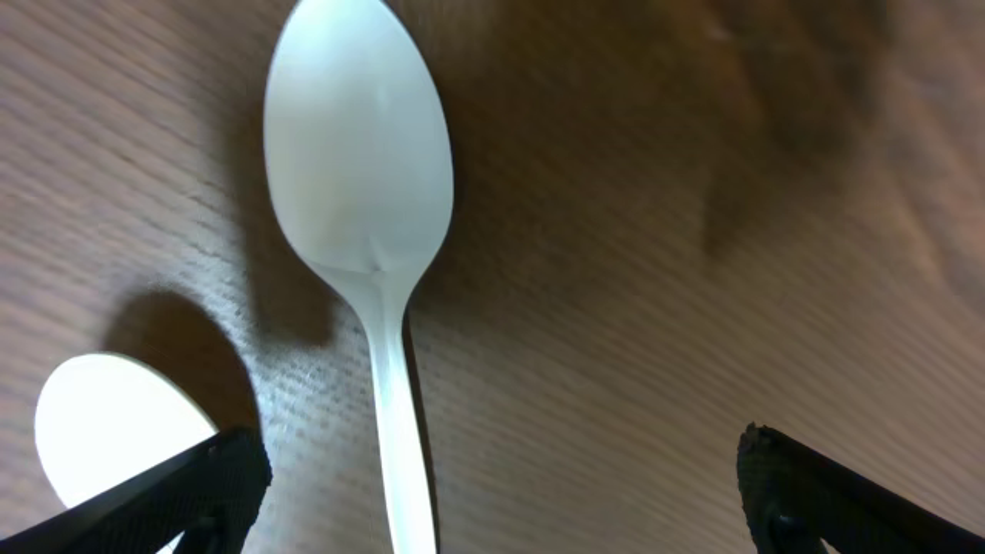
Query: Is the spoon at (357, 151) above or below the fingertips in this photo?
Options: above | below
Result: above
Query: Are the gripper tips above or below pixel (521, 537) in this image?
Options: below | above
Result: above
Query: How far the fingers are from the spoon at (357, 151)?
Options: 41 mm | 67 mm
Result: 67 mm
